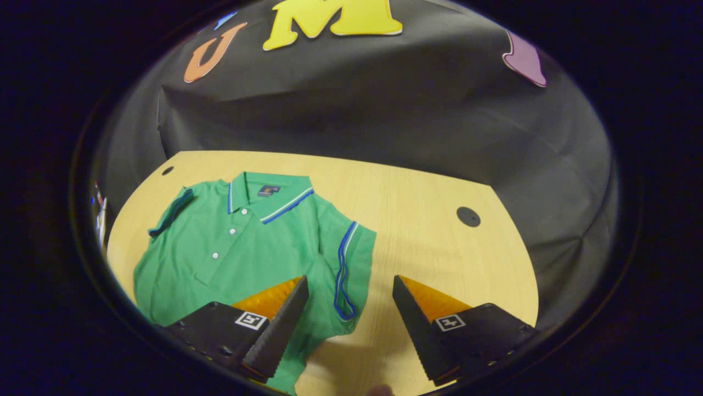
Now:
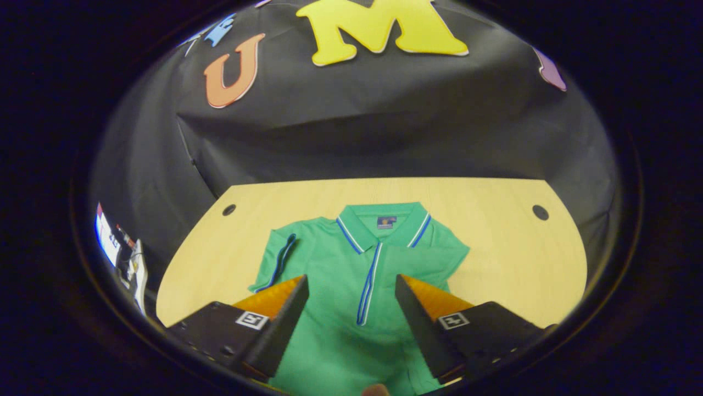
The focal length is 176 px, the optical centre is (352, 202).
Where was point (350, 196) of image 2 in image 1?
[256, 166]
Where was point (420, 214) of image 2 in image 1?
[302, 187]
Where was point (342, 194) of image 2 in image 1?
[251, 164]
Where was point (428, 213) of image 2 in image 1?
[311, 187]
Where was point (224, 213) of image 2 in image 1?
[163, 173]
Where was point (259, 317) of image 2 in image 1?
on the gripper
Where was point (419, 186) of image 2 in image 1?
[324, 164]
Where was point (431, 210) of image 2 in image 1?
[322, 187]
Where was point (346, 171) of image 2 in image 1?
[270, 147]
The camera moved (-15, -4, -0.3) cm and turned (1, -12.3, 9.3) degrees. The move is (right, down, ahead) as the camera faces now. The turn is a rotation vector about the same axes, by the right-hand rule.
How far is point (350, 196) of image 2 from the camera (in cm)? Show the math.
Match in image 1: (256, 166)
Lens distortion: too large to triangulate
Depth by eye: about 39.7 cm
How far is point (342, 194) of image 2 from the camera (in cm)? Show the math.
Match in image 1: (251, 164)
Lens distortion: too large to triangulate
Depth by eye: about 40.8 cm
